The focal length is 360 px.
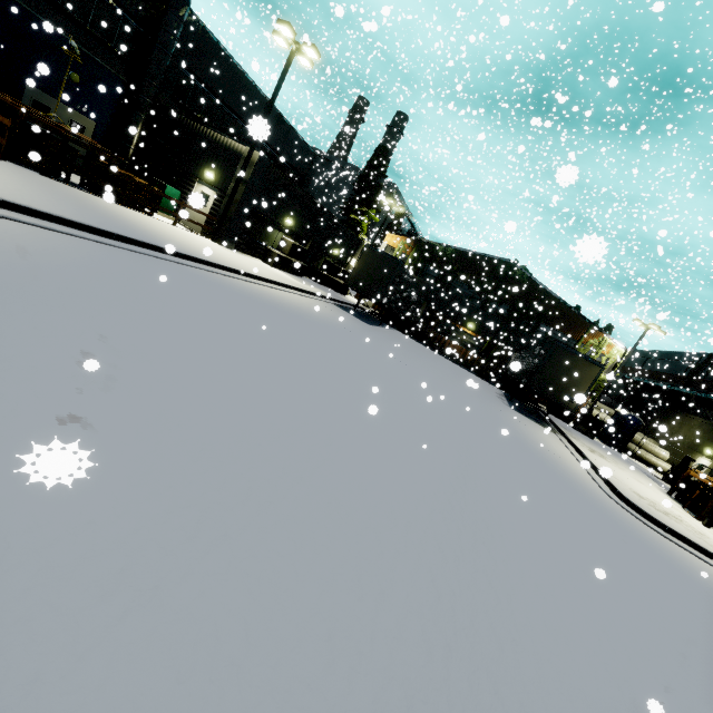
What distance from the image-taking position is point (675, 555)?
29.3 feet

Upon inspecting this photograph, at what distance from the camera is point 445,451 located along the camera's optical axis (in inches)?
288

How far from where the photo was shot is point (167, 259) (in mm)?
10492

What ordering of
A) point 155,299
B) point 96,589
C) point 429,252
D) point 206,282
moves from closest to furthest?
point 96,589, point 155,299, point 206,282, point 429,252

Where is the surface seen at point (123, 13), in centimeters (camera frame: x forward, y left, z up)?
(1691, 1107, 1625)

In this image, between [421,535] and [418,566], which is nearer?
[418,566]

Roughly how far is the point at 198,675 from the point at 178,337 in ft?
16.1

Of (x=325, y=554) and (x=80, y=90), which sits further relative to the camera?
(x=80, y=90)

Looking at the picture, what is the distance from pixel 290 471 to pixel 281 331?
610 cm

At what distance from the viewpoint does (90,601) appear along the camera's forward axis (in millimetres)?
1981

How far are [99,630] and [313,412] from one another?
13.1 ft

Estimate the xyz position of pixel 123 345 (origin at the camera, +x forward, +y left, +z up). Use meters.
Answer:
(4.70, 3.08, 0.14)

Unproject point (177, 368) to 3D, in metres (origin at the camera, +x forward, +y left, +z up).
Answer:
(4.88, 2.45, -0.16)

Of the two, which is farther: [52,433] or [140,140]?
[140,140]

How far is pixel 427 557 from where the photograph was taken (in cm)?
384

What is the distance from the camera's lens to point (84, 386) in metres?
3.58

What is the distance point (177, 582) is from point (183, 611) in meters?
0.20

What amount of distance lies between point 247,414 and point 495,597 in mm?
3529

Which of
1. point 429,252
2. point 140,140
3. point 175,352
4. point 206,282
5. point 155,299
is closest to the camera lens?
point 175,352

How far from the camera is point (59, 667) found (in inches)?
66.2

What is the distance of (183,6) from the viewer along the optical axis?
58.0ft

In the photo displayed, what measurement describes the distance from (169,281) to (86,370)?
215 inches

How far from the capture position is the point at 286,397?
5.82 m
